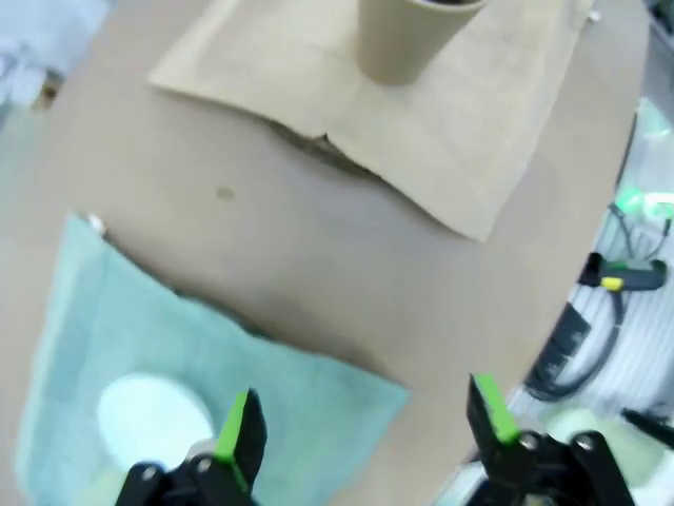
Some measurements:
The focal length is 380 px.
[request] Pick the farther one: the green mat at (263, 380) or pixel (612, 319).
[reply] Pixel (612, 319)
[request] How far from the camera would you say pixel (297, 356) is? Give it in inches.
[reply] 12.4 in
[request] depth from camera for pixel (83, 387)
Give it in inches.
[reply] 12.9 in
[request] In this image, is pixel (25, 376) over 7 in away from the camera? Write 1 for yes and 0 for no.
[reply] 1
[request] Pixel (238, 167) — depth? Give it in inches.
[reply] 13.0 in
